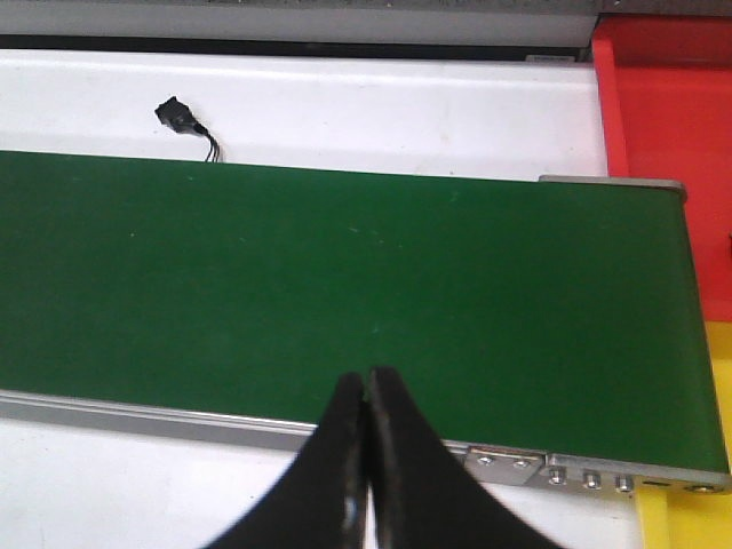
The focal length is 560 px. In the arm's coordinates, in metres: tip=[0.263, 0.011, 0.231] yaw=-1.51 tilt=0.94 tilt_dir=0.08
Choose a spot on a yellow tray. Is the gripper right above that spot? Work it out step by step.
Yellow tray: pixel (693, 526)
Spot straight below the gripper: (387, 528)
Error right in the image: about 0.155 m
Error up in the image: about 0.008 m
Image right, in the arm's axes = (cos(yaw), sin(yaw)) = (cos(-1.51), sin(-1.51)) = (0.061, -0.998)
Image up, in the arm's axes = (-sin(yaw), cos(yaw)) = (0.998, 0.061)
Move = error right * image right + error up * image up = 0.155 * (0.061, -0.998) + 0.008 * (0.998, 0.061) = (0.017, -0.154) m
New position = tip + move = (0.263, 0.011) + (0.017, -0.154) = (0.280, -0.143) m
Length of the move = sqrt(0.017^2 + (-0.154)^2) = 0.155 m
Lined up (within 0.02 m)? 0.155 >= 0.02, so no
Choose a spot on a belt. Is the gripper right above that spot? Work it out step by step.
Belt: pixel (342, 287)
Spot straight below the gripper: (387, 528)
Error right in the image: about -0.019 m
Error up in the image: about 0.112 m
Image right, in the arm's axes = (cos(yaw), sin(yaw)) = (cos(-1.51), sin(-1.51)) = (0.061, -0.998)
Image up, in the arm's axes = (-sin(yaw), cos(yaw)) = (0.998, 0.061)
Move = error right * image right + error up * image up = -0.019 * (0.061, -0.998) + 0.112 * (0.998, 0.061) = (0.111, 0.026) m
New position = tip + move = (0.263, 0.011) + (0.111, 0.026) = (0.374, 0.037) m
Length of the move = sqrt(0.111^2 + 0.026^2) = 0.114 m
Lined up (within 0.02 m)? 0.114 >= 0.02, so no
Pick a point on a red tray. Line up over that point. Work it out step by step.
Red tray: pixel (670, 103)
Spot straight below the gripper: (387, 528)
Error right in the image: about 0.220 m
Error up in the image: about 0.292 m
Image right, in the arm's axes = (cos(yaw), sin(yaw)) = (cos(-1.51), sin(-1.51)) = (0.061, -0.998)
Image up, in the arm's axes = (-sin(yaw), cos(yaw)) = (0.998, 0.061)
Move = error right * image right + error up * image up = 0.220 * (0.061, -0.998) + 0.292 * (0.998, 0.061) = (0.305, -0.202) m
New position = tip + move = (0.263, 0.011) + (0.305, -0.202) = (0.568, -0.191) m
Length of the move = sqrt(0.305^2 + (-0.202)^2) = 0.366 m
Lined up already (within 0.02 m)? 0.366 >= 0.02, so no
